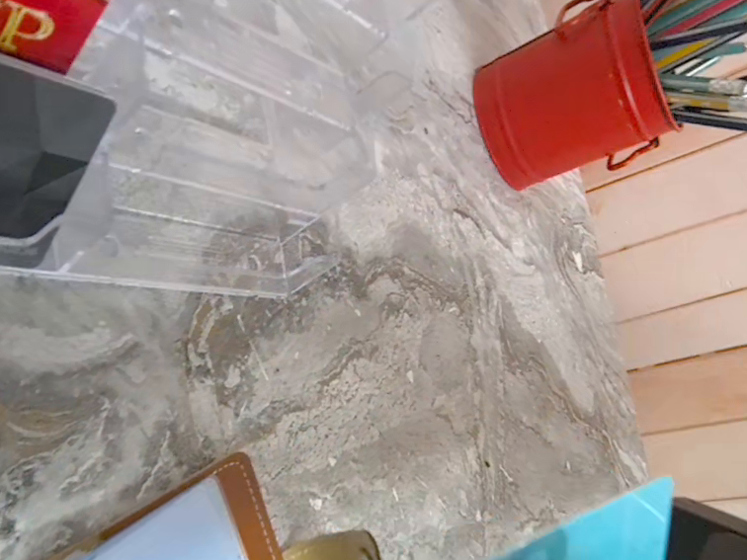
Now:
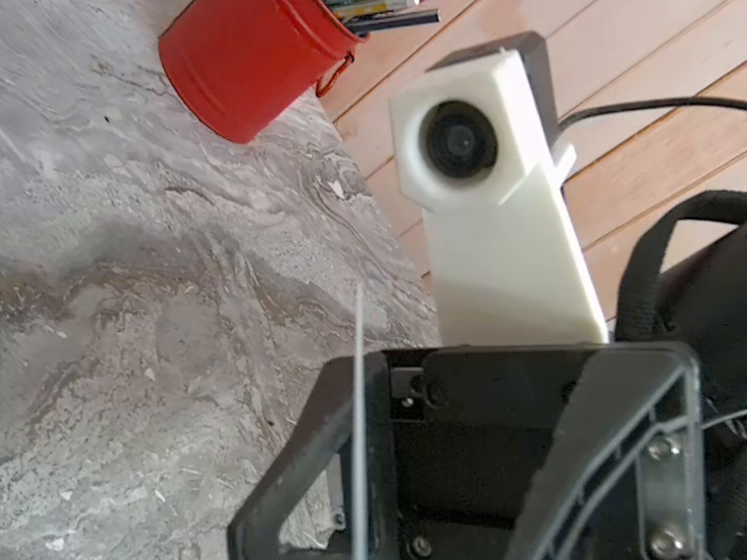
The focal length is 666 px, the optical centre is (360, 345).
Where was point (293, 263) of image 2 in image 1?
[532, 318]
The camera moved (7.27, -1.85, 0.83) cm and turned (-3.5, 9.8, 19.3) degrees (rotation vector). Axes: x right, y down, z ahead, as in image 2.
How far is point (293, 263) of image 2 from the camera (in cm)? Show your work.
Same point in image 1: (532, 318)
Lens distortion: small
Without the rotation = (532, 318) rotated by (3.5, -9.8, -19.3) degrees = (393, 243)
Parallax in x = 393 - 293 = 100 px
Pixels from centre = 393 - 360 = 33 px
Depth = (focal length * move right - pixels from centre * move ahead) / parallax = (666 * 7.27 - 33 * 0.83) / 100 = (4841.82 - 27.39) / 100 = 4814.43 / 100 = 48.1 cm
